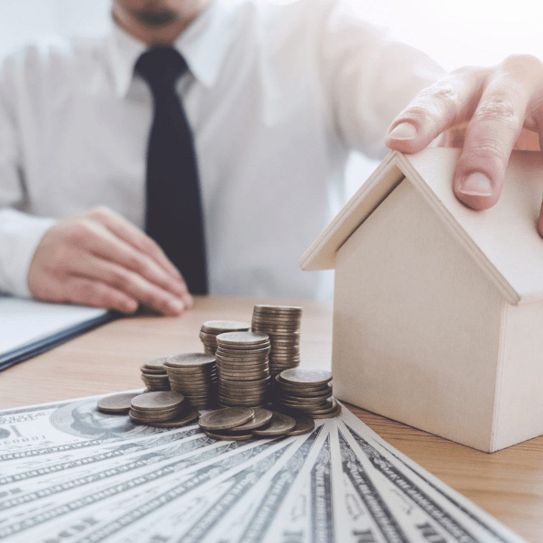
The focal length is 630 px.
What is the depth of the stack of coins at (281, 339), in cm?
31.5
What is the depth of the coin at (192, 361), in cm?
30.5
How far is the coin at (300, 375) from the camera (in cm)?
29.8
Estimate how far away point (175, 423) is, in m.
0.283
